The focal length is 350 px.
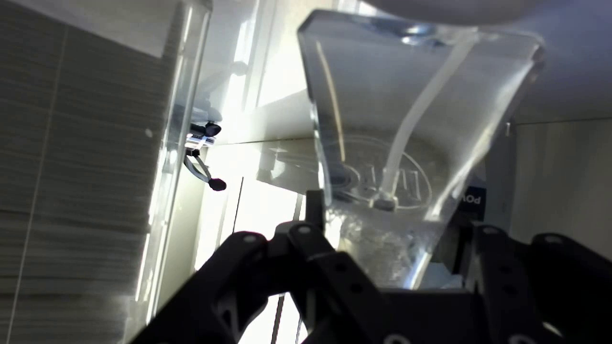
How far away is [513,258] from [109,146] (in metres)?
0.158

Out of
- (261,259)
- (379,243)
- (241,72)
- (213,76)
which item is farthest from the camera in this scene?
(213,76)

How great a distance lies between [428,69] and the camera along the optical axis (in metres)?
0.125

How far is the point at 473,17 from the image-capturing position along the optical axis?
5.07 inches

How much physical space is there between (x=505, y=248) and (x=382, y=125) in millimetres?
59

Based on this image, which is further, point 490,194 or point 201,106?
point 201,106

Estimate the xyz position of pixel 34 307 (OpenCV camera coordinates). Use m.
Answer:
(-0.112, 0.055, 0.144)

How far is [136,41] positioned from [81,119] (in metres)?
0.064

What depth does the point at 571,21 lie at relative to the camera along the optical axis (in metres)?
0.122

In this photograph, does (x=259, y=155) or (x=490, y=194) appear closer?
(x=490, y=194)

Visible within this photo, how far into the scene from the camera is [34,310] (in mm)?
144

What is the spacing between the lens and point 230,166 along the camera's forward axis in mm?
1326

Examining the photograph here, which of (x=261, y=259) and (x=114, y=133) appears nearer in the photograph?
(x=261, y=259)

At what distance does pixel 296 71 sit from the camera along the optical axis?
0.240m

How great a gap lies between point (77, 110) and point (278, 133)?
533 mm

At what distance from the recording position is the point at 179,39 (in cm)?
16.4

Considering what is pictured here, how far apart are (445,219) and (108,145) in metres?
0.146

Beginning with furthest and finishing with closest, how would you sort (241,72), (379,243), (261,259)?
(241,72) → (379,243) → (261,259)

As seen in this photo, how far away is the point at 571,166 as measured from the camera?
0.229 meters

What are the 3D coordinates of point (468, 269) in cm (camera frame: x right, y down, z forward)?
(5.0, 3.0, 11.1)

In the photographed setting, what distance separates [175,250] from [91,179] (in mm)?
1891

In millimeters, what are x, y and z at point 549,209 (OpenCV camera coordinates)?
(162, 25, 236)

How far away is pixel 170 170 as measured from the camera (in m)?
0.167
